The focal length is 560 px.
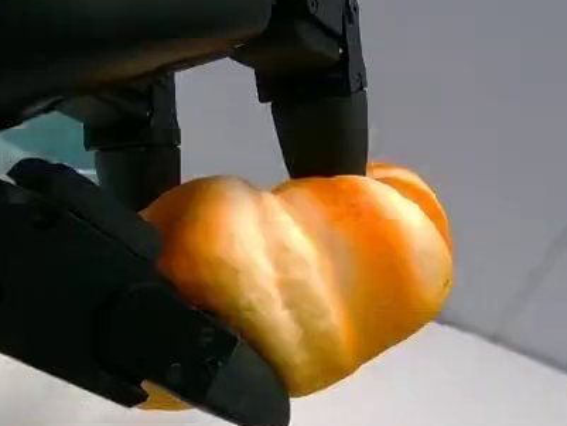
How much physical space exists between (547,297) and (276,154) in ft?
0.934

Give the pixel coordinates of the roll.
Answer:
[307, 266]

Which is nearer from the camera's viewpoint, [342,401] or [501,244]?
[342,401]

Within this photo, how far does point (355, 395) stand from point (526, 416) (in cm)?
16.8

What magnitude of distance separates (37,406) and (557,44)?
1.405 feet

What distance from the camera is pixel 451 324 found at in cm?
53.8

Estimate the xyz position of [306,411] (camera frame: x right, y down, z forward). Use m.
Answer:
(0.014, 0.120, 0.346)

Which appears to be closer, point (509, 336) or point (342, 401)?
point (342, 401)

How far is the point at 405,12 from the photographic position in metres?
0.423

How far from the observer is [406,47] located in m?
0.434

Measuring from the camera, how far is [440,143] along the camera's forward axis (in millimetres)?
464

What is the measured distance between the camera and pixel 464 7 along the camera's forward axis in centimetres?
41.8

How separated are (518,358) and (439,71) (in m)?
0.293

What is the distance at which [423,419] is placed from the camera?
15.42 inches

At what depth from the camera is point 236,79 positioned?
0.451 metres

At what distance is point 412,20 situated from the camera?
1.393 feet

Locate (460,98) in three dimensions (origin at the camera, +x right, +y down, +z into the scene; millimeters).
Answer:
(143, -93, 447)
